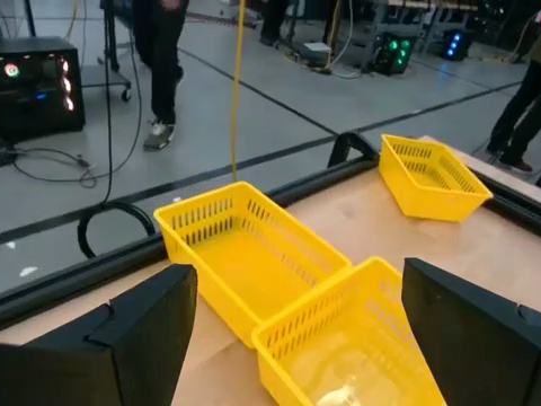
Q1. Could you estimate how far the point at column 538, row 264 is from the camera?
A1. It's 0.47 metres away.

Q2. Guess how far the point at column 204, row 20 is from the lens.
A2. Approximately 5.23 metres.

Q3. What distance separates the point at column 152, row 117 from the camera?
A3. That's 2.52 metres.

Q4. In this picture, how far from the camera is the point at column 482, row 255?
A4. The point at column 482, row 255 sits about 0.46 metres away.

Q5. dist the point at column 204, row 20 to the point at column 482, row 255?
A5. It comes to 5.60 metres.

Q6. How much more distant from the viewpoint is the point at column 33, row 192 than the point at column 446, row 352?
A6. That's about 1.59 metres.

Q7. The point at column 206, row 64 — depth?
A7. Estimated at 3.70 metres.

Q8. How much distance lies between the point at column 446, row 352 and the point at column 33, row 192, point to point?
A8. Around 1.97 metres.

